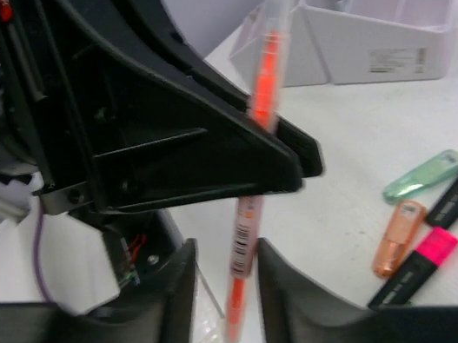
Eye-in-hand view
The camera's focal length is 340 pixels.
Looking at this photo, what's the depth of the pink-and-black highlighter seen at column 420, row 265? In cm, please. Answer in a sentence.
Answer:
Relative to the camera, the pink-and-black highlighter seen at column 420, row 265 sits at a depth of 31.9 cm.
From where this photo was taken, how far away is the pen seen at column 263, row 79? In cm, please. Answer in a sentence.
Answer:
Measured from the camera, the pen seen at column 263, row 79 is 11.4 cm away.
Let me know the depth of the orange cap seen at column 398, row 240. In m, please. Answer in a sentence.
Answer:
Seen from the camera, the orange cap seen at column 398, row 240 lies at a depth of 0.342 m.
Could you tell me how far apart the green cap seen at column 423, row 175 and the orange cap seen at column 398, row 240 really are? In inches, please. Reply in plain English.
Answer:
Straight-line distance, the green cap seen at column 423, row 175 to the orange cap seen at column 398, row 240: 3.0 in.
